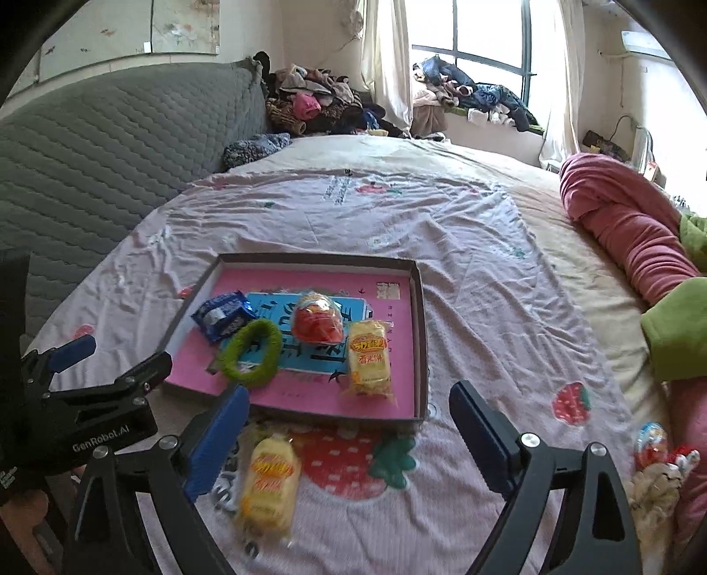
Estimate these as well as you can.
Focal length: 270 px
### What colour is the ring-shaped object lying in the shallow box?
Green

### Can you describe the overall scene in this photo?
A shallow box with a pink base sits on a bed, holding a few wrapped snacks and a green ring, with another yellow packet lying on the sheet in front of it. Black gripper arms with blue pads reach in from the lower part of the view. Behind the bed are piles of clothes and a bright window with pale curtains.

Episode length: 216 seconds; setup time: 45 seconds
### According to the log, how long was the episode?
216 seconds

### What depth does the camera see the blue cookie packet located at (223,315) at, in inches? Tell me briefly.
About 12.0 inches.

